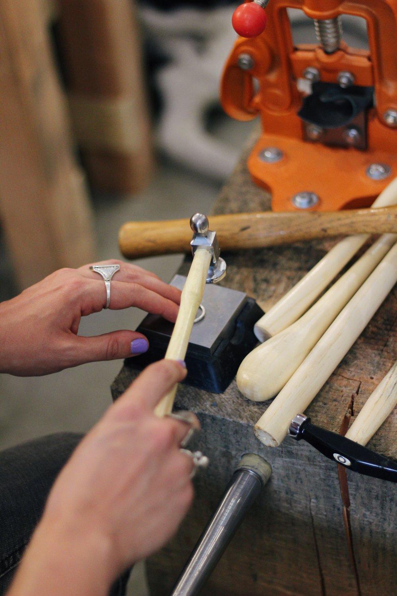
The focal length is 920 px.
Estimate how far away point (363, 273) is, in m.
0.648
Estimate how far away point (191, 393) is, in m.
0.620
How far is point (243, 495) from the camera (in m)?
0.593
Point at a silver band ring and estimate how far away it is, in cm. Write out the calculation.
Pixel: (106, 277)
Opposite edges: (104, 264), (108, 307)
Size in the image = sqrt((108 - 104)^2 + (307 - 264)^2) = 43 px
Actual size ≈ 3.0 cm
Depth = focal length * actual size / size in the image = 920 * 3.0 / 43 = 64.2 cm
